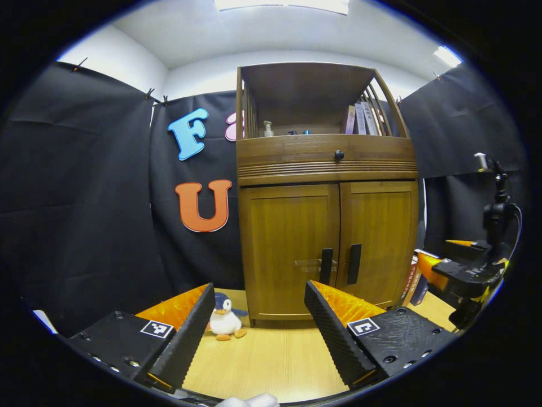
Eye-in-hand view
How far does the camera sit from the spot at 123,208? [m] About 0.623 m from the camera.
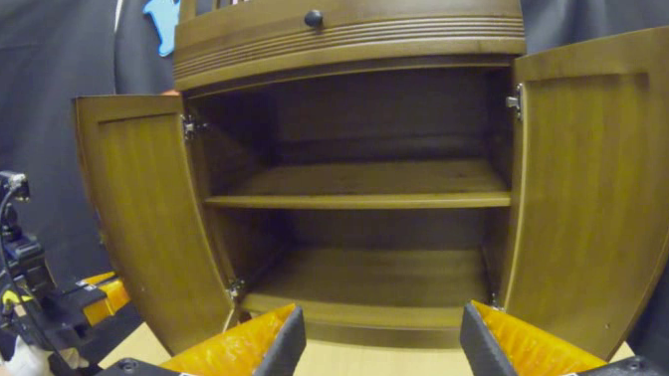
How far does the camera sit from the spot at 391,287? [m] About 0.681 m from the camera.
